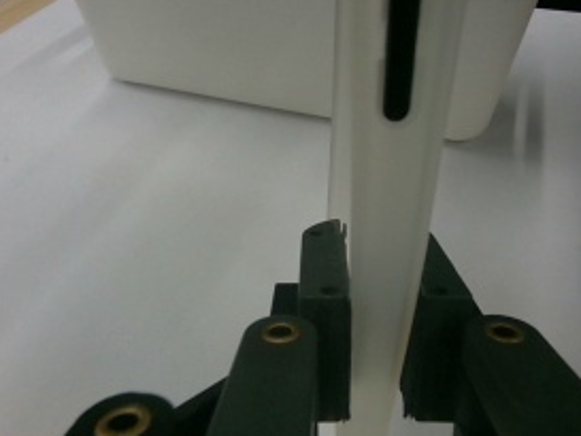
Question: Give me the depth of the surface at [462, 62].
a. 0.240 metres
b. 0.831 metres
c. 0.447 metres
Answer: a.

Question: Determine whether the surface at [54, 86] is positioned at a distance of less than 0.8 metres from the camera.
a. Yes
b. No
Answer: a.

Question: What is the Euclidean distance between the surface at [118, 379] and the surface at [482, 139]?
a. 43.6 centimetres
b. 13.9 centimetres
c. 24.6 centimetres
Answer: c.

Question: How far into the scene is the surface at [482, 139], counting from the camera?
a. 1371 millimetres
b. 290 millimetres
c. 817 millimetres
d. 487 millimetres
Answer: b.

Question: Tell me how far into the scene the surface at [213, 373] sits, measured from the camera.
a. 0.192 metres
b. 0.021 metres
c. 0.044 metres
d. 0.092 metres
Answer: a.

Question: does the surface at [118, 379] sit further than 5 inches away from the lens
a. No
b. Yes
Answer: b.

